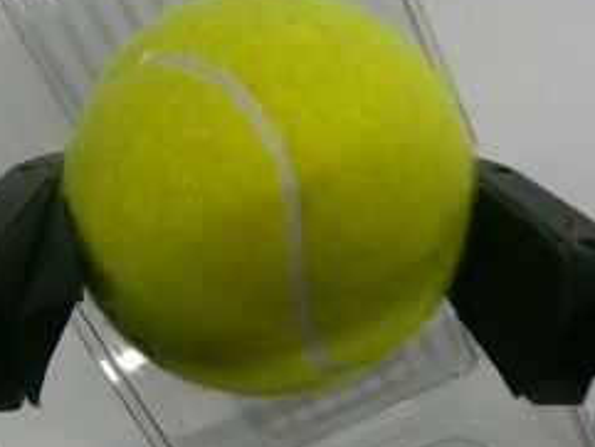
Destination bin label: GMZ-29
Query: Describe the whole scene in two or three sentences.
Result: A fuzzy yellow-green ball with a pale curved seam fills the middle of the view, between two dark gripper fingers at the left and right. Behind it is a clear, ridged plastic container on a pale grey or white surface.
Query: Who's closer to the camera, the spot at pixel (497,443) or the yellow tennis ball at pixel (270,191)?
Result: yellow tennis ball at pixel (270,191)
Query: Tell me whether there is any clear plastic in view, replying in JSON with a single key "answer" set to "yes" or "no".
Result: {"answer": "yes"}
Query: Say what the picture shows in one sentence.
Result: A yellow-green tennis ball sits between two dark gripper fingers, with a clear plastic container behind it.
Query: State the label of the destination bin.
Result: The destination bin label is GMZ-29.
